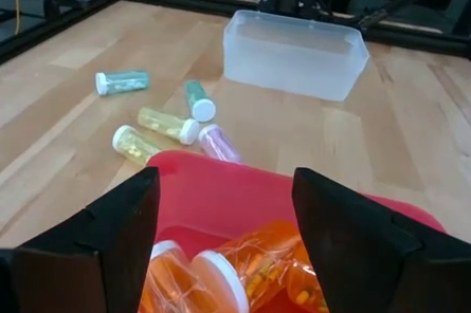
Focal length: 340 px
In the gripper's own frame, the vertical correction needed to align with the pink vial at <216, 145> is 7.0 cm down.
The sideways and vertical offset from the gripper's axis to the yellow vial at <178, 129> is 2.7 cm left and 6.2 cm down.
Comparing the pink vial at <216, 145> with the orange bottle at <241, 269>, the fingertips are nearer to the orange bottle.
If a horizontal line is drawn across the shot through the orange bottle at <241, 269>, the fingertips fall above it.
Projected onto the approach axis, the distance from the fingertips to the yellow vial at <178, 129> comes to 22.7 cm.
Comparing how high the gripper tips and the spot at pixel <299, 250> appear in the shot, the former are higher.
